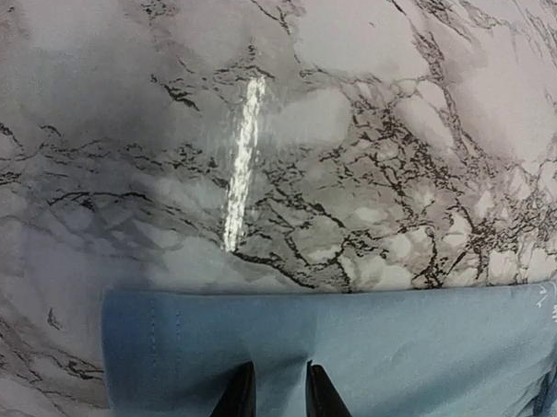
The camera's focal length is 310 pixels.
Judging by eye, the surface at <366, 90> is 100 millimetres from the camera.
The picture puts the surface at <497, 212> at a depth of 135 millimetres.
The straight-line distance between the surface at <497, 212> and the surface at <339, 67> is 113 millimetres.
Depth comparison of the surface at <368, 394> and the surface at <167, 6>: the farther is the surface at <368, 394>.
The direct distance between the surface at <368, 394> and the surface at <366, 90> works out to 123 millimetres.
From the viewpoint of this photo, the surface at <177, 374> is 87 millimetres away.
